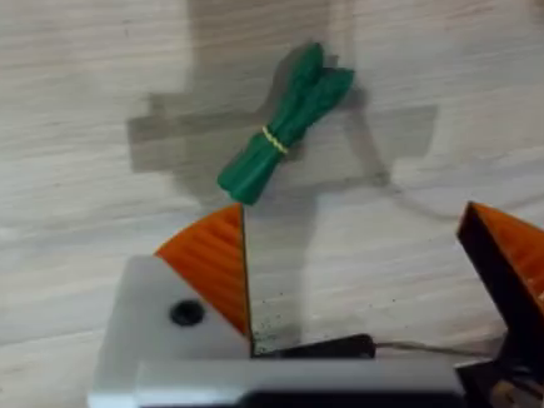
- What's the z-distance of the vegetable at (285,125) from the camera?
- 25 centimetres
- What's nearer the camera in this picture, the point at (40,303) or the point at (313,90)?
- The point at (313,90)
- Tell me the distance between the camera and the point at (453,303).
- 38 centimetres
- Please tell me the depth of the point at (379,332) as seen from the camera.
- 38 centimetres
